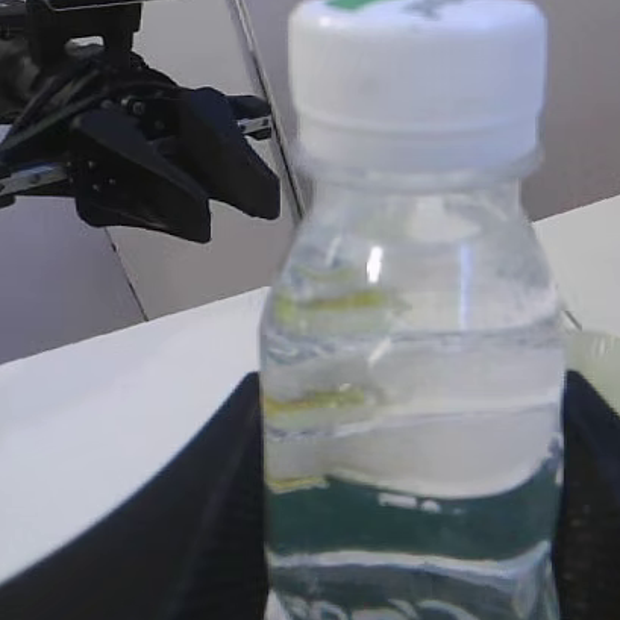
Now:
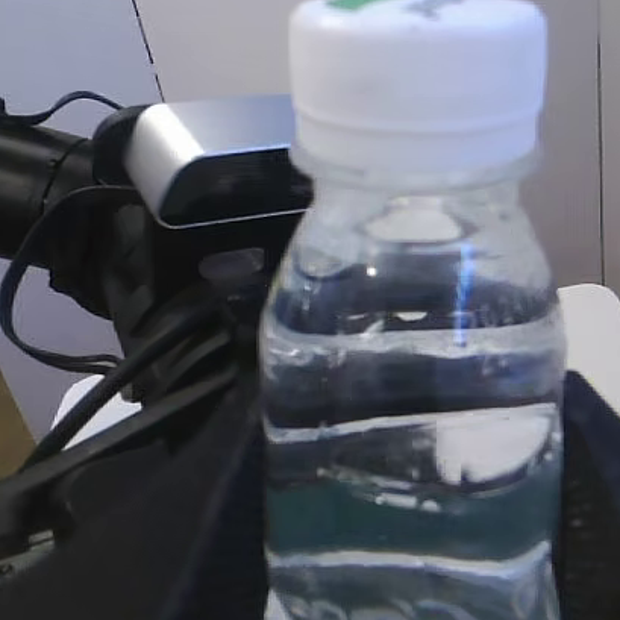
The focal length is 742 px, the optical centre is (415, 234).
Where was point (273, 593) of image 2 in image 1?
on the gripper
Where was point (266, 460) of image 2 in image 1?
on the gripper
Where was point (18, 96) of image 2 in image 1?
out of view
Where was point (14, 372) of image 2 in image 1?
out of view
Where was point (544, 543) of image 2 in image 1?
on the gripper
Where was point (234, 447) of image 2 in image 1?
on the gripper
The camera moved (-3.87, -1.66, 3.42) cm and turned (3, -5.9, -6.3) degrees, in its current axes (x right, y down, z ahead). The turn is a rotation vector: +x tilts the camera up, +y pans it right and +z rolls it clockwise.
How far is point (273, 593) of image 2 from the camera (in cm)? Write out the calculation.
Same point in image 1: it moves with the camera, so can't triangulate
Estimated depth: about 9.4 cm
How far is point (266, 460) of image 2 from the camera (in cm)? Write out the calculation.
Same point in image 1: it moves with the camera, so can't triangulate
Estimated depth: about 9.3 cm
